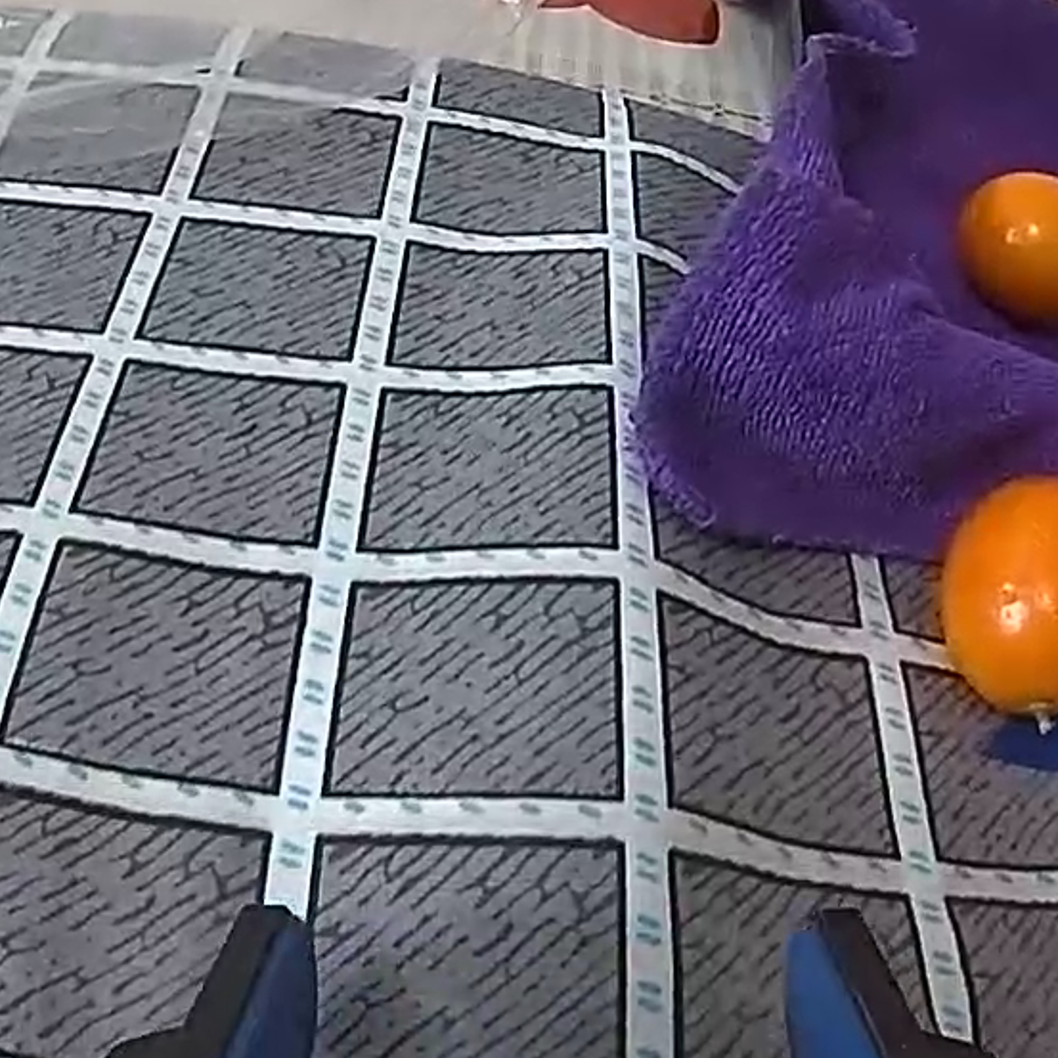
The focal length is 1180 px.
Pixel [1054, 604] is 2.0 centimetres above the table.
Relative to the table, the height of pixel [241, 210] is 0.0 centimetres.
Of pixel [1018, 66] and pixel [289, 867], pixel [1018, 66] is higher.
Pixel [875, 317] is 3.8 centimetres above the table.
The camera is 12.7 centimetres above the table.
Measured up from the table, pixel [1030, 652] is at 1.5 centimetres.
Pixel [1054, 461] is 2.5 centimetres above the table.
